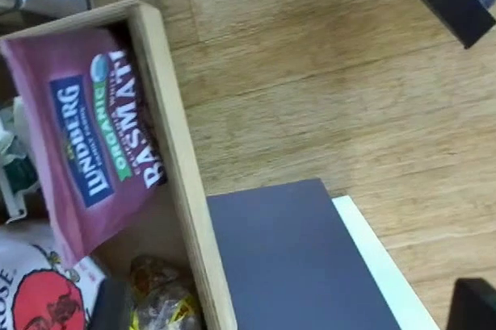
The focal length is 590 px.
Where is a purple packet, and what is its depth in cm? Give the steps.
Pixel: (74, 68)
Edge pixels: (61, 33), (118, 231)
Size in pixels = √((118 - 61)² + (231 - 33)²) = 206 px
Real size ≈ 14.2 cm
Distance = focal length · real size / size in pixels = 590 · 14.2 / 206 = 40.7 cm
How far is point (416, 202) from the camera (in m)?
1.30
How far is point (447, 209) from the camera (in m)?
1.29
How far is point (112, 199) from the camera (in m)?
0.43
